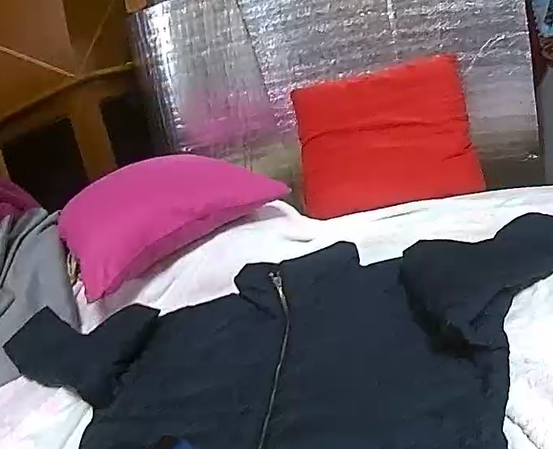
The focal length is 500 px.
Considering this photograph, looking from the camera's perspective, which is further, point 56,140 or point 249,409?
point 56,140

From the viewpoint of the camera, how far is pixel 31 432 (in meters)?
0.601

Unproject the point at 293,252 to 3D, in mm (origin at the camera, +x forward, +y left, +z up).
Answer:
(907, -32, -51)

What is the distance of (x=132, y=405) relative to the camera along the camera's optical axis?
1.863 ft

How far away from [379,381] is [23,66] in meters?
1.188

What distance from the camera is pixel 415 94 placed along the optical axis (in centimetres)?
112.8

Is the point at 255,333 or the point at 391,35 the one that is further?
the point at 391,35

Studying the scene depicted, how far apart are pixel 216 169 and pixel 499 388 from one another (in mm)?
688

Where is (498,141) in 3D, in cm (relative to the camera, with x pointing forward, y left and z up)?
(119.1, -56.4, 22.9)

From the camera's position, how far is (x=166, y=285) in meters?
0.902

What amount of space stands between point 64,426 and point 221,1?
1042 millimetres

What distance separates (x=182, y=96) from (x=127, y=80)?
170mm

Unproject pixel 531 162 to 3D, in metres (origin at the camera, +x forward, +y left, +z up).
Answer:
(1.192, -0.665, 0.181)

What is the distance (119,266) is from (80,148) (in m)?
0.537

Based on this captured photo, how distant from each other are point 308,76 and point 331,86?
0.077 meters

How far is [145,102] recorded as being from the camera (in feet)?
4.435

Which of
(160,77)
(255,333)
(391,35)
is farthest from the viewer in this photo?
(160,77)

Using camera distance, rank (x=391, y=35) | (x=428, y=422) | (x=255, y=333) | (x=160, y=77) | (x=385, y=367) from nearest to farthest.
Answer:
(x=428, y=422), (x=385, y=367), (x=255, y=333), (x=391, y=35), (x=160, y=77)

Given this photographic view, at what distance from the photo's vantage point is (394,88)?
3.778 ft

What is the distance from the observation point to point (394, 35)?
1163 mm

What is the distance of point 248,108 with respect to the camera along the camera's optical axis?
1319 millimetres

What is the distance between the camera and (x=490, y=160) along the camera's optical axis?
1.215 metres

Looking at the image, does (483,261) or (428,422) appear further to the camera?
(483,261)
